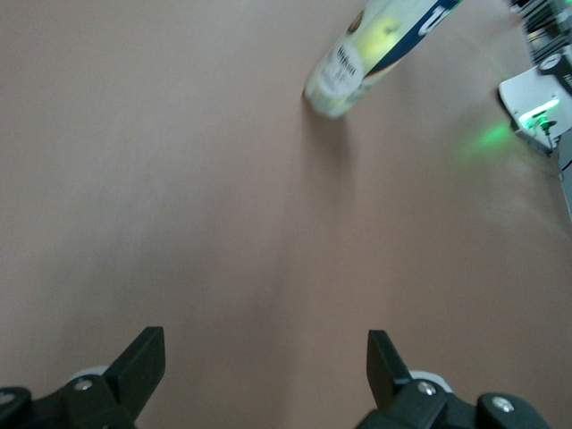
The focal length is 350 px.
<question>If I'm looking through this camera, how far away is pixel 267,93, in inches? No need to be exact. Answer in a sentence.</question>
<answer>Measured from the camera, pixel 267,93 is 18 in away.</answer>
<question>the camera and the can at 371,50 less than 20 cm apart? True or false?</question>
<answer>False</answer>
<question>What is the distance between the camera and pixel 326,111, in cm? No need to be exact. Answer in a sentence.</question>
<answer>In camera coordinates, pixel 326,111 has a depth of 49 cm.</answer>
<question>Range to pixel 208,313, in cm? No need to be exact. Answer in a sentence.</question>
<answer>The distance between the lens and pixel 208,313 is 31 cm.</answer>
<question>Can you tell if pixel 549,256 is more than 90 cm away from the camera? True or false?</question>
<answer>False</answer>
